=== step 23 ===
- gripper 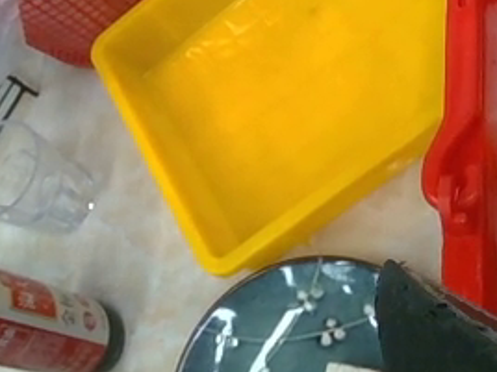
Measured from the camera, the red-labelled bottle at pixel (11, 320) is 46 cm away.
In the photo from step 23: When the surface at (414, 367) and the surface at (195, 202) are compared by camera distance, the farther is the surface at (195, 202).
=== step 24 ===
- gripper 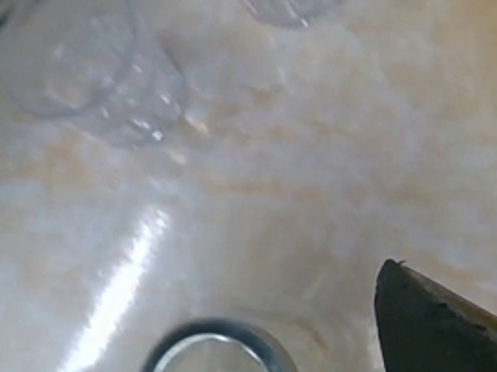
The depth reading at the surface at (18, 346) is 44 cm.
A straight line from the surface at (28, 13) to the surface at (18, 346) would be 22 cm long.
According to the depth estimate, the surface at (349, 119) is 41 cm from the camera.
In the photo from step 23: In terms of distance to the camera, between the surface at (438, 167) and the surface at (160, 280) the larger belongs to the surface at (160, 280).
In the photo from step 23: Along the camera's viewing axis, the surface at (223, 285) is 55 cm out.
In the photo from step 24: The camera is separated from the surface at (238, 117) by 43 cm.
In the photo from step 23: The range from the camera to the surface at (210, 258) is 50 cm.
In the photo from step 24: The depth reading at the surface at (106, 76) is 46 cm.
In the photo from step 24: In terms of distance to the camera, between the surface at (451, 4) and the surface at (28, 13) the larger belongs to the surface at (28, 13).
